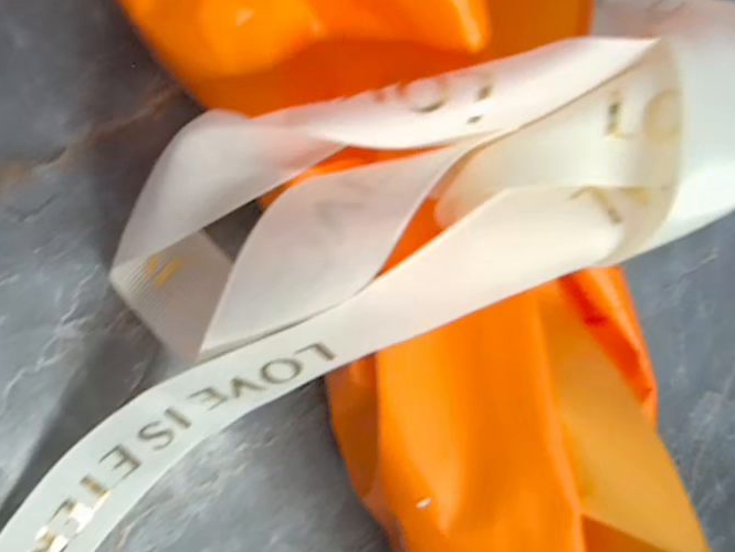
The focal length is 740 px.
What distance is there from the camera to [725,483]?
0.404 metres

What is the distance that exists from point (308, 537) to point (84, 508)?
0.244ft

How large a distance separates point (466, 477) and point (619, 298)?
60 mm

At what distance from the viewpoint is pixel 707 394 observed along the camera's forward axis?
381 mm

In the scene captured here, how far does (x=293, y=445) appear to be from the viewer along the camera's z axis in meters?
0.219

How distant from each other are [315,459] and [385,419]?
5.1cm

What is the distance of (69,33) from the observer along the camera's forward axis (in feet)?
0.518

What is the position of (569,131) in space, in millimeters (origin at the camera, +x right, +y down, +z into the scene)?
(36, -26, 148)

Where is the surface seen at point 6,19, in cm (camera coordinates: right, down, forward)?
(-7.9, -5.2, 14.8)

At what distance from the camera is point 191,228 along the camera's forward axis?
0.157 meters

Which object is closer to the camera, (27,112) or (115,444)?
(27,112)

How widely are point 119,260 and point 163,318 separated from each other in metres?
0.017

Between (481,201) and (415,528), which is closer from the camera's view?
(481,201)

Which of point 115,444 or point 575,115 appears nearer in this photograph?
point 575,115

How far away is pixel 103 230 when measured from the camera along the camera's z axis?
0.170m

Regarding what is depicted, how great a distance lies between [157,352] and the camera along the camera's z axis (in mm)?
183

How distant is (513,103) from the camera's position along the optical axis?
5.60 inches
